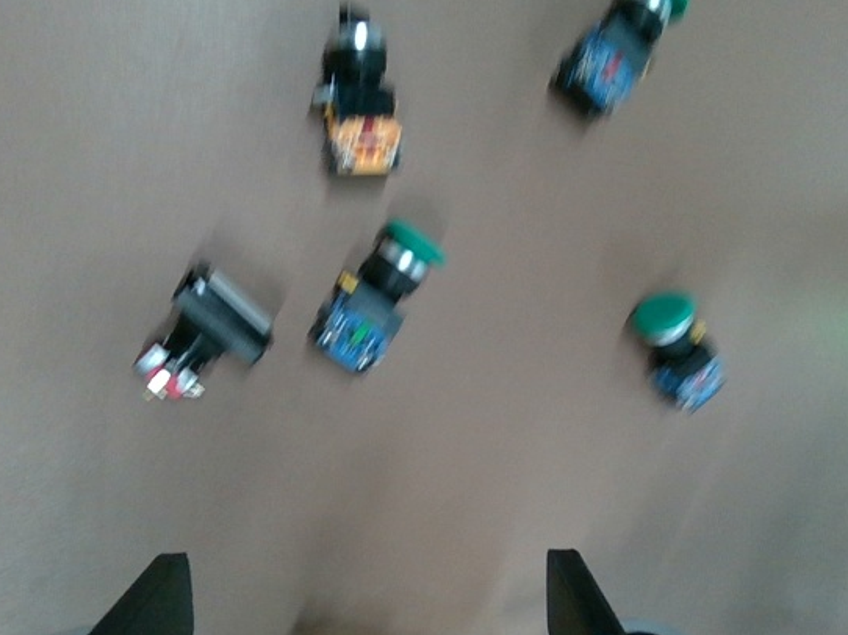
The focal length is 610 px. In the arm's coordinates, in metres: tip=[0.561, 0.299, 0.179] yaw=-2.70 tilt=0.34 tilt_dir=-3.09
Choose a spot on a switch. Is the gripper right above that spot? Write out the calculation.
Switch: pixel (360, 326)
Where the gripper would land: (282, 375)
Error right in the image ≈ 0.039 m
Error up in the image ≈ 0.030 m
Image right, in the arm's axes = (cos(yaw), sin(yaw)) = (cos(-2.70), sin(-2.70)) = (-0.904, -0.427)
Image up, in the arm's axes = (-sin(yaw), cos(yaw)) = (0.427, -0.904)
Move = error right × image right + error up × image up = 0.039 × (-0.904, -0.427) + 0.030 × (0.427, -0.904) = (-0.022, -0.044) m
New position = tip + move = (0.561, 0.299) + (-0.022, -0.044) = (0.539, 0.255) m
Length of the move = √((-0.022)² + (-0.044)²) = 0.049 m
Lined up (within 0.02 m)? 0.049 ≥ 0.02, so no
